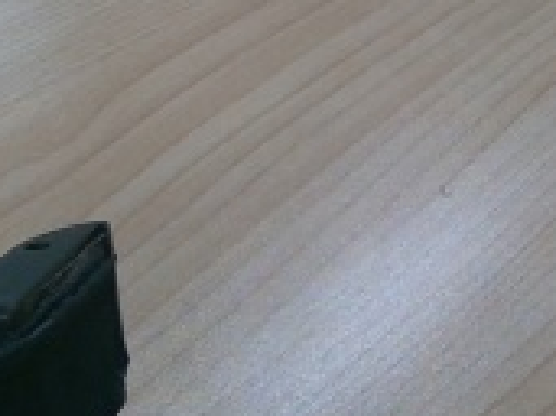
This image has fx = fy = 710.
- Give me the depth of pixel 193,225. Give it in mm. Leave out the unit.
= 158
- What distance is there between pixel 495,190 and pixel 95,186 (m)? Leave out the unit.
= 0.092
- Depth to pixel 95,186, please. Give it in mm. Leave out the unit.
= 165
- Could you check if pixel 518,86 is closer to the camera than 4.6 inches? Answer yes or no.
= No.
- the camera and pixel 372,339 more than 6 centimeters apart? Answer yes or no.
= Yes.
